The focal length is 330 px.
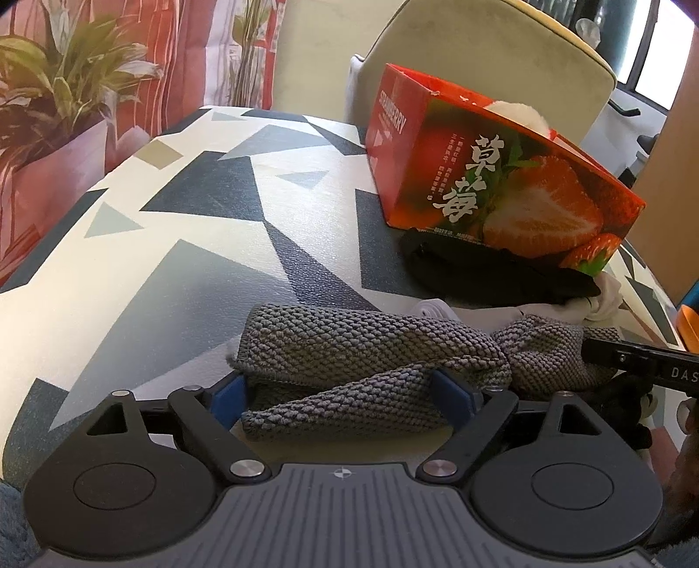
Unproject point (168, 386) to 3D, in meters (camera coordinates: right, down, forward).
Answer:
(-0.090, 0.048, 0.146)

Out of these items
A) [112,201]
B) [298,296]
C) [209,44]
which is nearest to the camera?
[298,296]

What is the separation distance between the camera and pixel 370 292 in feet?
0.75

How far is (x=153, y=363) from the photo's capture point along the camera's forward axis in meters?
0.15

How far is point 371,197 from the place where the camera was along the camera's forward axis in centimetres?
32.7

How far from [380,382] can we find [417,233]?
0.17 metres

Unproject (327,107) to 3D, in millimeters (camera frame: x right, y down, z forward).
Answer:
(-84, -960, 1495)

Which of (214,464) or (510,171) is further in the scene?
(510,171)

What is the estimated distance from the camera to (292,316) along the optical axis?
144 millimetres

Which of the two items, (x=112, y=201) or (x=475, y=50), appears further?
(x=475, y=50)

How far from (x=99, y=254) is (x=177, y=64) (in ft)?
1.11

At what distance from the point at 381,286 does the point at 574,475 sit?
193 millimetres

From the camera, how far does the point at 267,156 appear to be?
0.35 meters

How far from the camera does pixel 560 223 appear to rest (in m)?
0.28

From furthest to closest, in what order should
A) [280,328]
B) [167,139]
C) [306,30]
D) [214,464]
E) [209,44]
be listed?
[306,30] > [209,44] > [167,139] > [280,328] > [214,464]

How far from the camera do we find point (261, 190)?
0.958 ft

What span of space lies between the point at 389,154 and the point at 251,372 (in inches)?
9.98

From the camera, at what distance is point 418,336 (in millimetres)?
141

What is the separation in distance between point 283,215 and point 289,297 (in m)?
0.09

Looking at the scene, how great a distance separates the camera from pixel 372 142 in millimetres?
388

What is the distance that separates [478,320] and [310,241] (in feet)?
0.45

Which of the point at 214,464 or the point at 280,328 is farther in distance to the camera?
the point at 280,328

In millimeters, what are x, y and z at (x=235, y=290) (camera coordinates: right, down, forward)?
(-69, -2, 201)
